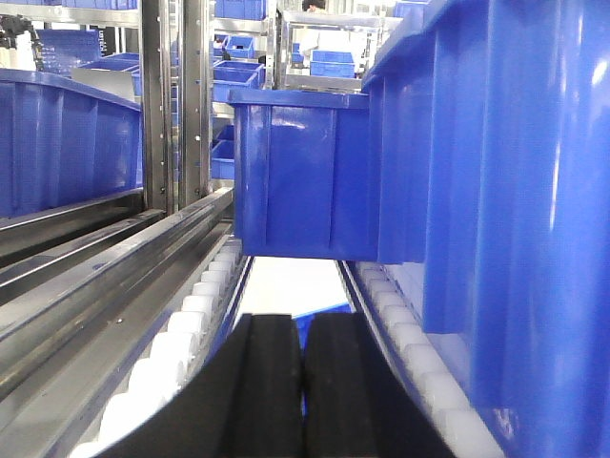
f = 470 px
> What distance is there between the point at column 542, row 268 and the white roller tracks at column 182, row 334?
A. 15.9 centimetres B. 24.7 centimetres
B
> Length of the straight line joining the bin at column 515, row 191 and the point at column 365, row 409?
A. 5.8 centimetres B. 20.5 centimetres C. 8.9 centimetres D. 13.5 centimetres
D
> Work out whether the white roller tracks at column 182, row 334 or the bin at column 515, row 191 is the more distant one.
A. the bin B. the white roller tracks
B
